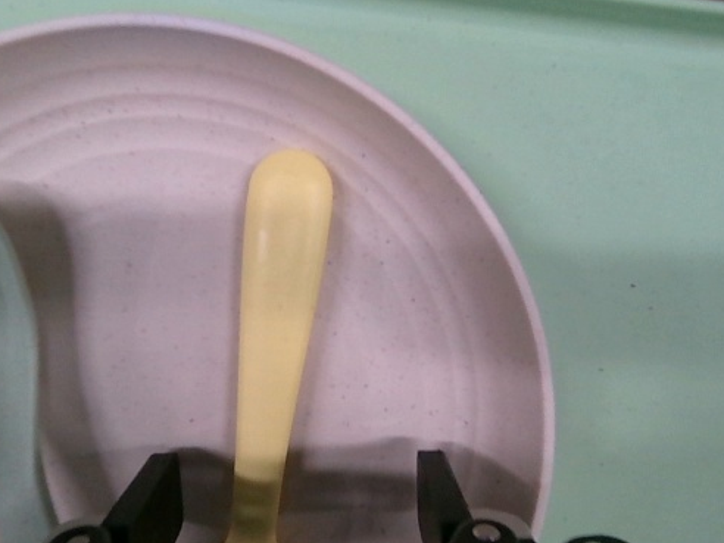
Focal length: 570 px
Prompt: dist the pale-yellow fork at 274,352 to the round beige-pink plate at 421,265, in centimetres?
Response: It's about 4.6cm.

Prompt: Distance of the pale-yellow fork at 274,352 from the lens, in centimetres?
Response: Somewhere near 14.4cm.

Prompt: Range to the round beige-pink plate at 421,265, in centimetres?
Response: It's 15.7cm away.

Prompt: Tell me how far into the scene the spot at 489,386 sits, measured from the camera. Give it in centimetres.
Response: 15.5cm.

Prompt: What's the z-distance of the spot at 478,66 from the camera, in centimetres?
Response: Around 15.8cm.

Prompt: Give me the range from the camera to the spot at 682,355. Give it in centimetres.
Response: Its depth is about 16.9cm.

